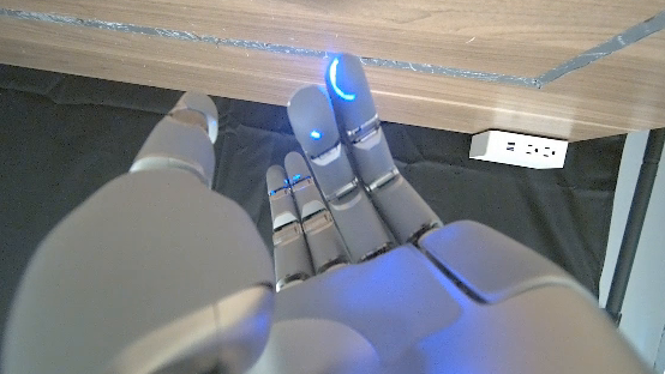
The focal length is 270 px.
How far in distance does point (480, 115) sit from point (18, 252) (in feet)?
3.219

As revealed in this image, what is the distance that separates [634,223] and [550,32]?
450 mm

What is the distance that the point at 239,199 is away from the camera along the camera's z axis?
1.862ft

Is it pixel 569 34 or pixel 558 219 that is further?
pixel 558 219

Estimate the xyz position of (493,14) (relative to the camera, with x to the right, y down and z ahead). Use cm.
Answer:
(11.4, -11.2, 20.0)

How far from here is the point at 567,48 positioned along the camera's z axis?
0.225m

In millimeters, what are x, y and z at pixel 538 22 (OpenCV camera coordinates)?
(146, -107, 201)

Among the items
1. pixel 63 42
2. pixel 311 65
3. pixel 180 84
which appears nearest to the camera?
pixel 311 65

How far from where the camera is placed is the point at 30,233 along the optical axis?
58.7cm

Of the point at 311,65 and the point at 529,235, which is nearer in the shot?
the point at 311,65

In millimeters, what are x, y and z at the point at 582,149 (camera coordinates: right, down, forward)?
(455, -62, 502)

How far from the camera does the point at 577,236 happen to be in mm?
509

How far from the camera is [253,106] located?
1.874 ft

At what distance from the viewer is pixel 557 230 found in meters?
0.520

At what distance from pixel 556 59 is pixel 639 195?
15.72 inches

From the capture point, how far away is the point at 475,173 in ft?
1.810

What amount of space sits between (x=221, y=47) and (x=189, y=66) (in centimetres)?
12.3

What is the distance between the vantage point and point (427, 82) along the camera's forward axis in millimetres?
332

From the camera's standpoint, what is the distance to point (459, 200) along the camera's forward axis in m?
0.551

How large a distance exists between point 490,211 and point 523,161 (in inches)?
4.09

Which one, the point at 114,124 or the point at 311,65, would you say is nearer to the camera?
the point at 311,65

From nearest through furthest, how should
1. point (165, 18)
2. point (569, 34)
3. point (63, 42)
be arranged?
point (569, 34), point (165, 18), point (63, 42)

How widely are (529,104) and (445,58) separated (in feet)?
0.548
